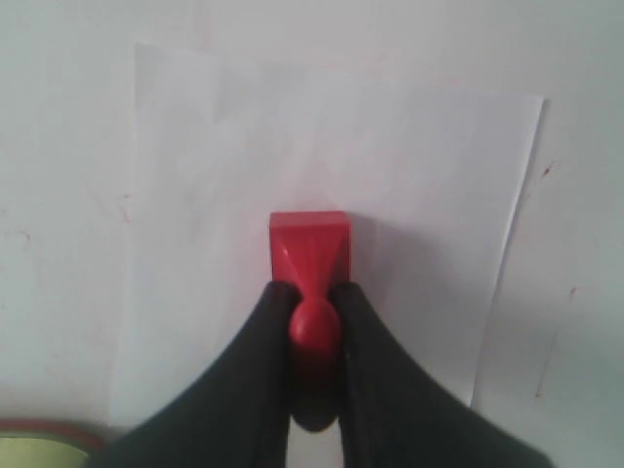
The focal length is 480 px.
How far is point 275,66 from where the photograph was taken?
11.6 cm

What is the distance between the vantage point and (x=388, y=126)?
0.12 m

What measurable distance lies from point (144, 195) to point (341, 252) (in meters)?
0.05

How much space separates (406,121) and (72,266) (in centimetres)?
9.4

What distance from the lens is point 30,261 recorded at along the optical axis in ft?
0.41

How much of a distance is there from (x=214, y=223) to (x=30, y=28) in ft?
0.20

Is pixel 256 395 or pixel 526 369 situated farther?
pixel 526 369

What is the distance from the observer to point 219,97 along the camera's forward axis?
0.12 m

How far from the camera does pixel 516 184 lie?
4.93 inches

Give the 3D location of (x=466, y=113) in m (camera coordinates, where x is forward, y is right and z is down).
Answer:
(0.120, 0.039, -0.025)

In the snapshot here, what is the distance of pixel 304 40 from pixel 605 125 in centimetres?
7.9

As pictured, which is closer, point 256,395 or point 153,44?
point 256,395

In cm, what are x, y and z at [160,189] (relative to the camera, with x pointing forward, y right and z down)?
(12.3, -3.8, -0.6)

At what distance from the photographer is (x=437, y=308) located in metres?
0.13

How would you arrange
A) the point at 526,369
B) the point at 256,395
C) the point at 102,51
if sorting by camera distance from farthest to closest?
the point at 526,369
the point at 102,51
the point at 256,395

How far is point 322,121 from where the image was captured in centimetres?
11.9

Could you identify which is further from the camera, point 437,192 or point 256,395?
point 437,192

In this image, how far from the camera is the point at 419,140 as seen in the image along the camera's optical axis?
0.398ft

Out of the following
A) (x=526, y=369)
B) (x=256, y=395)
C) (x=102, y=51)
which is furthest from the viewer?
(x=526, y=369)

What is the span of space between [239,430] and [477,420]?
0.03m

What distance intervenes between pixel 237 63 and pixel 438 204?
0.06m

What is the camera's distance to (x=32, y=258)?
0.410 feet

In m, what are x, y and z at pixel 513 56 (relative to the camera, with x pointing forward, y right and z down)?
(0.118, 0.049, -0.038)
